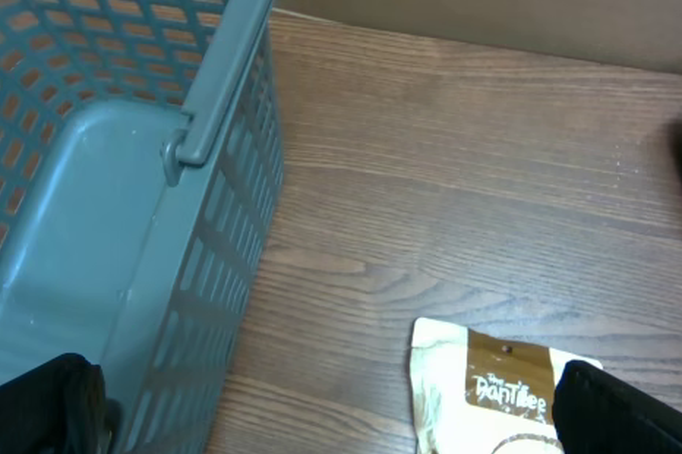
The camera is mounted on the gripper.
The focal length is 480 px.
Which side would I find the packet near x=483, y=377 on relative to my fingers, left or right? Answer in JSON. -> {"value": "right"}
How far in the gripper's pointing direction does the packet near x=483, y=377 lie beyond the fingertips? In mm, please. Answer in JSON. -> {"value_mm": 205}
